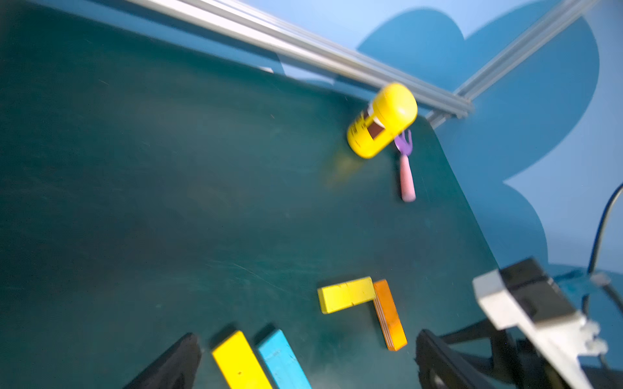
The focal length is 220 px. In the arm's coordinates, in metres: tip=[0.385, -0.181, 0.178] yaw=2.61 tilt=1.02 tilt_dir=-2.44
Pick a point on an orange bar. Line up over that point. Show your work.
Orange bar: at (384, 301)
Spot straight below the gripper: (232, 326)
Offset right in the picture ≈ 0.203 m
Offset up in the picture ≈ 0.028 m
Picture right, in the arm's axes = (cos(yaw), sin(yaw)) = (cos(2.61), sin(2.61)) = (-0.862, 0.507)
Picture up, in the arm's axes = (-sin(yaw), cos(yaw)) = (-0.507, -0.862)
Move = offset right × picture right + offset up × picture up = 0.203 × (-0.862, 0.507) + 0.028 × (-0.507, -0.862) = (-0.189, 0.079) m
New position = tip + move = (0.385, -0.181) + (-0.189, 0.079) = (0.196, -0.102) m
Distance to move = √((-0.189)² + 0.079²) = 0.205 m
Lined up before moving (within 0.02 m)? 0.205 ≥ 0.02, so no
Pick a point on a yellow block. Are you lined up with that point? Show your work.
Yellow block: at (338, 296)
Spot straight below the gripper: (232, 326)
Offset right in the picture ≈ 0.126 m
Offset up in the picture ≈ 0.031 m
Picture right, in the arm's axes = (cos(yaw), sin(yaw)) = (cos(2.61), sin(2.61)) = (-0.862, 0.507)
Picture up, in the arm's axes = (-sin(yaw), cos(yaw)) = (-0.507, -0.862)
Move = offset right × picture right + offset up × picture up = 0.126 × (-0.862, 0.507) + 0.031 × (-0.507, -0.862) = (-0.124, 0.037) m
New position = tip + move = (0.385, -0.181) + (-0.124, 0.037) = (0.261, -0.144) m
Distance to move = √((-0.124)² + 0.037²) = 0.129 m
Lined up (within 0.02 m)? 0.129 ≥ 0.02, so no
